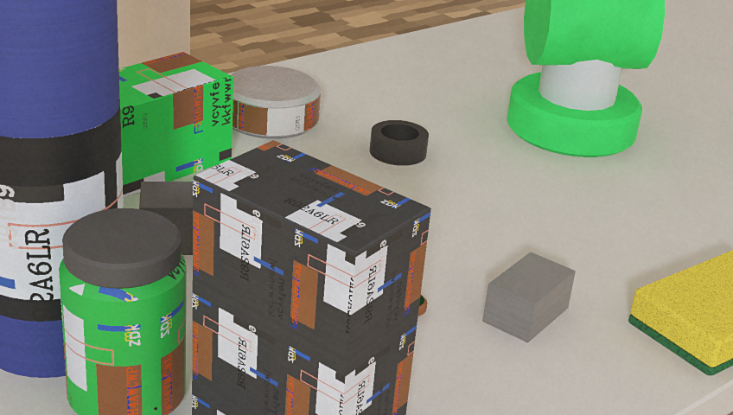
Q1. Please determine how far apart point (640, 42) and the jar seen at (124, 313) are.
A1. 538 mm

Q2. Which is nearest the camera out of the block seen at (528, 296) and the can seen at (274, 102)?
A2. The block

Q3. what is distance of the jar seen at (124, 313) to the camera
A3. 579 mm

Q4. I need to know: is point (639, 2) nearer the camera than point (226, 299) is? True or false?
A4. False

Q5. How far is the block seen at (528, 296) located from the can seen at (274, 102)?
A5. 321 mm

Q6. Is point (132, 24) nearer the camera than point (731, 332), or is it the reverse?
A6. Point (731, 332)

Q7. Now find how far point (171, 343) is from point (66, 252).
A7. 76 mm

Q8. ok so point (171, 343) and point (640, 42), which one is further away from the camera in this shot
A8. Point (640, 42)

